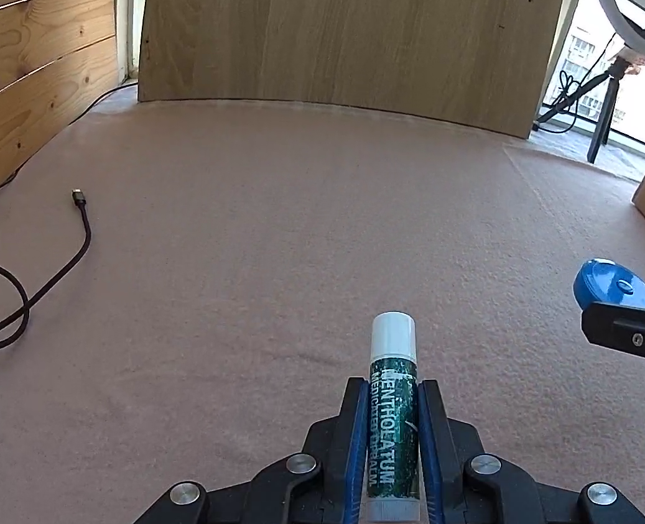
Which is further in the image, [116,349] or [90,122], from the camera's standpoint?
[90,122]

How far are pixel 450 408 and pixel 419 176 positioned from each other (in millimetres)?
227

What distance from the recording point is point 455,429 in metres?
0.087

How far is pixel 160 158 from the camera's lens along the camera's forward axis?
32.6 centimetres

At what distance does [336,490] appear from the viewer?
6.8 centimetres

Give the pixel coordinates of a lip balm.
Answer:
[390,412]

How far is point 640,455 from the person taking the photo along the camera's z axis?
5.37 inches

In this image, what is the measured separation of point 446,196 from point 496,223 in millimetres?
49

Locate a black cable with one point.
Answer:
(17, 288)

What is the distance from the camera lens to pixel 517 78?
43.4 cm

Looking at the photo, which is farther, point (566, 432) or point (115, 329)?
point (115, 329)

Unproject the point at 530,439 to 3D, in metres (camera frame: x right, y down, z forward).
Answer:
(0.099, 0.087, 0.151)

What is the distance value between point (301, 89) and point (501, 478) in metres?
0.478

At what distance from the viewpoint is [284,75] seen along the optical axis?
0.445 m

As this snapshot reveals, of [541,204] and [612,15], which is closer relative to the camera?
[541,204]

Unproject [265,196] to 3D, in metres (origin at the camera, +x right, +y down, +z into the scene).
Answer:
(-0.045, -0.050, 0.288)

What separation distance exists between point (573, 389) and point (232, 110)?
0.438m

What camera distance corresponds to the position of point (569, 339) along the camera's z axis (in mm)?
201

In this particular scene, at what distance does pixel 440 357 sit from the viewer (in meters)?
0.188
